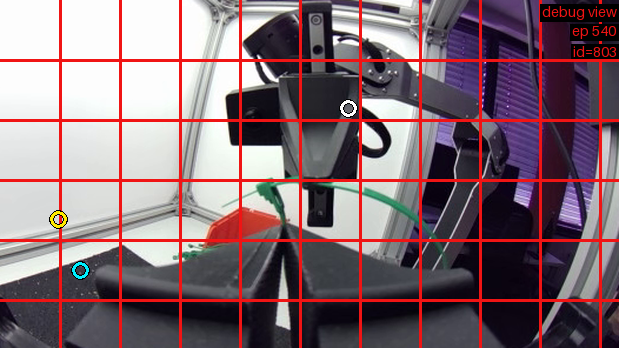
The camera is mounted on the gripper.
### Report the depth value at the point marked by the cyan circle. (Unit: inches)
14.2

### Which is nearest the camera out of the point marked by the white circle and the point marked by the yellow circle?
point marked by the white circle

